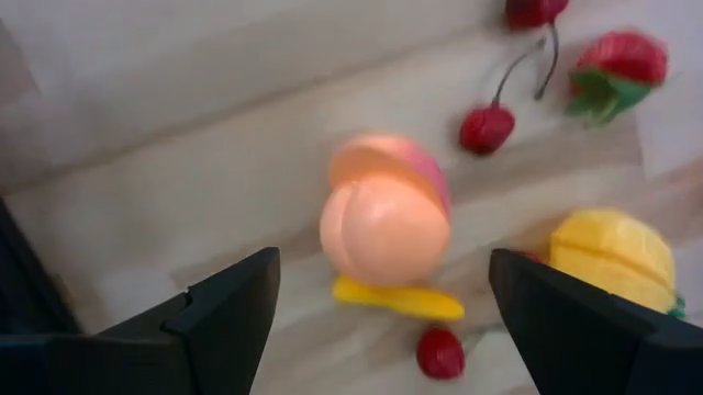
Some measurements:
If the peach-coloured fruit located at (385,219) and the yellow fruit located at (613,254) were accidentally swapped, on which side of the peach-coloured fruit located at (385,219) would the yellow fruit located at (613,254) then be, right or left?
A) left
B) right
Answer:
A
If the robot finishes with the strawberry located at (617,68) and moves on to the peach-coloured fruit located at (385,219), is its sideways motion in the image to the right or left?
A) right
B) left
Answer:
B
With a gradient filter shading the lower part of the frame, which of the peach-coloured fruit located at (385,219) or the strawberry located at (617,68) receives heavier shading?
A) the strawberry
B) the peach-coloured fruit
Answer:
B
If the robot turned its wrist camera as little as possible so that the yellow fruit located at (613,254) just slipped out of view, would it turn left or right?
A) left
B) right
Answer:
A
